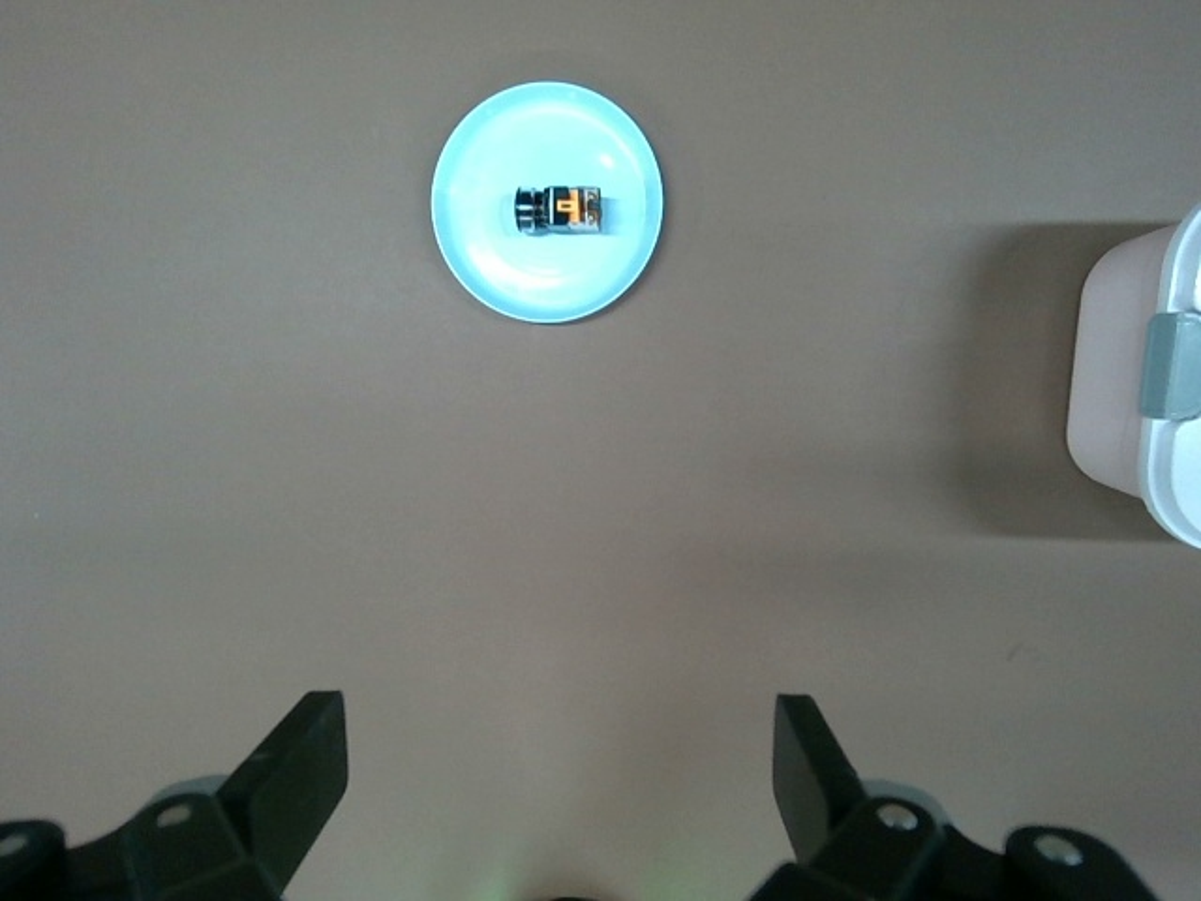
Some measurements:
how wide is the blue plate, more than 30 cm? no
What depth does the camera see the component at x=565, y=211 at in centimetres? 56.0
Estimate the camera's range to the blue plate. (Unit: centimetres) 58.1
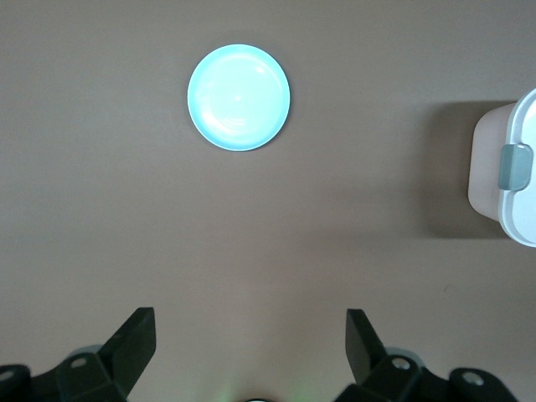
What depth does the camera see the blue plate at in centimetres? 59.3
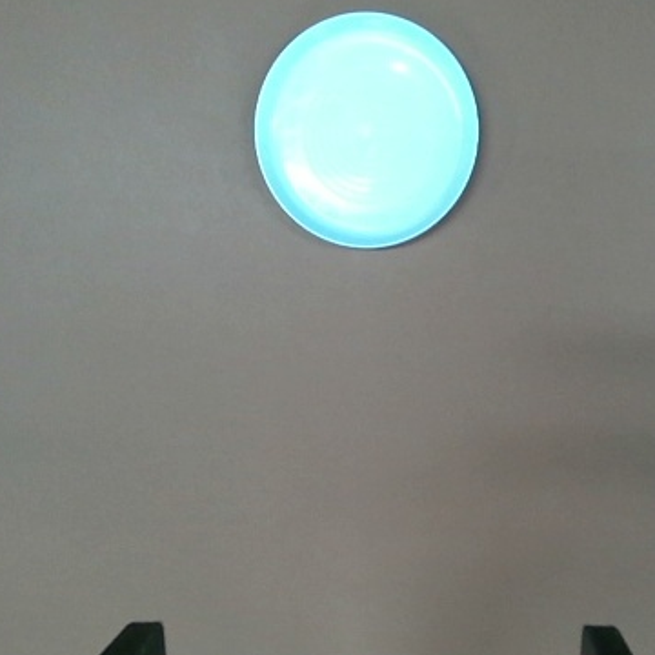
What depth does the camera see the blue plate at in centimetres? 58.9
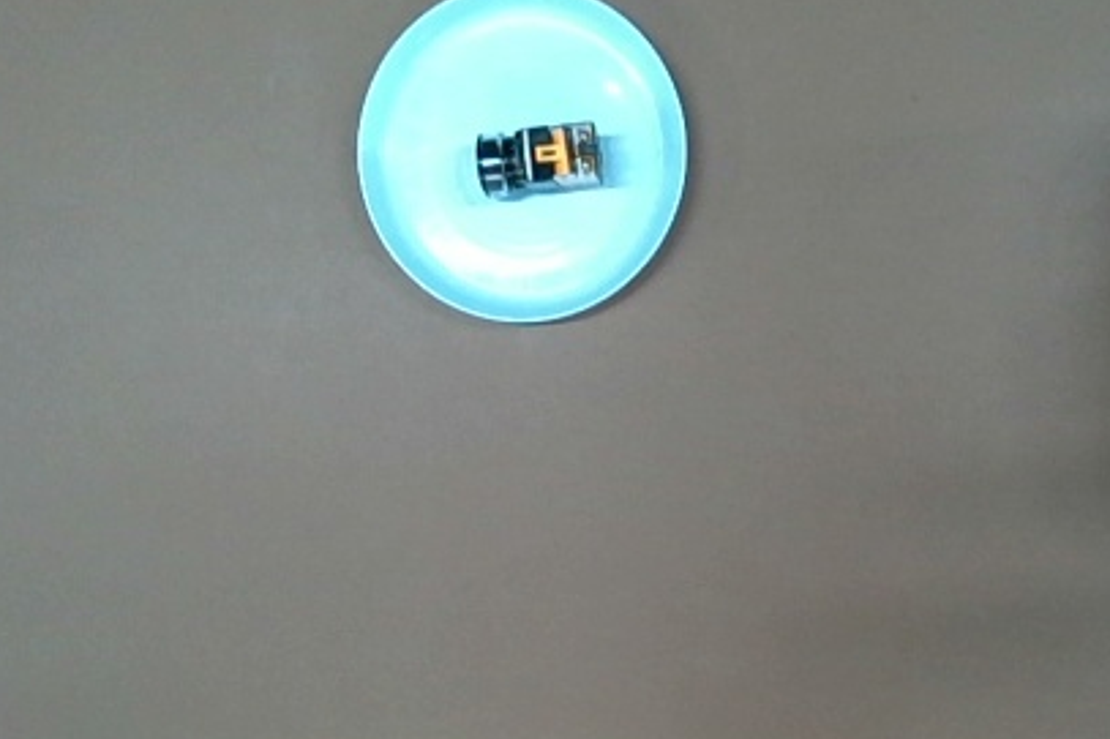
What depth does the camera see the blue plate at in centimetres? 59.3
